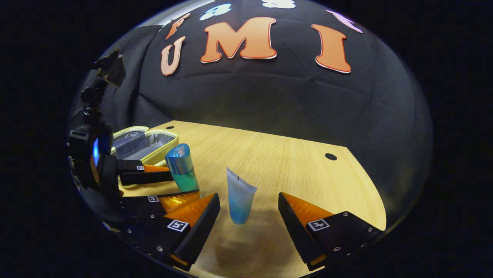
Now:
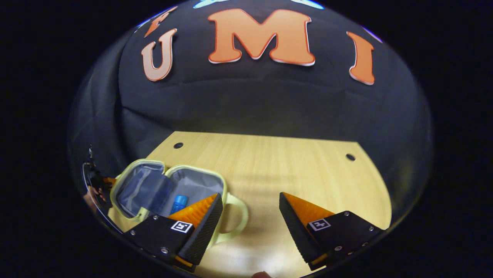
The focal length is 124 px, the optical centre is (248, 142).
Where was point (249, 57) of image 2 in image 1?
[226, 57]
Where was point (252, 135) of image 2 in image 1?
[229, 126]
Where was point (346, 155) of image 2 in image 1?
[326, 154]
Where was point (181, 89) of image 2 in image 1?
[181, 82]
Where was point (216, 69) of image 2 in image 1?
[205, 67]
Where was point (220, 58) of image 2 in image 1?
[208, 59]
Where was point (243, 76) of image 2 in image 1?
[223, 72]
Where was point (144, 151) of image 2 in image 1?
hidden
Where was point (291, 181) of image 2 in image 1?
[241, 160]
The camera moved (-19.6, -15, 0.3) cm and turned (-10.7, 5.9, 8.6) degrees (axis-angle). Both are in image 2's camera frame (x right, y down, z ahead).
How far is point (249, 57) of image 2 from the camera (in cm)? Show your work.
Match in image 1: (226, 57)
Lens distortion: too large to triangulate
Depth ≈ 31.1 cm
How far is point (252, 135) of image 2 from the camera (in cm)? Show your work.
Match in image 1: (229, 126)
Lens distortion: small
With the camera's turn undone = (229, 126) rotated by (10.7, -5.9, -8.6) degrees = (210, 105)
Disparity in x = 210 - 252 = -42 px
Pixels from centre = 210 - 248 = -38 px
Depth = (focal length * move right - pixels from centre * move ahead) / disparity = (124 * (-19.6) - (-38) * 0.3) / (-42) = (-2430.4 - (-11.4)) / (-42) = -2419 / (-42) = 57.6 cm
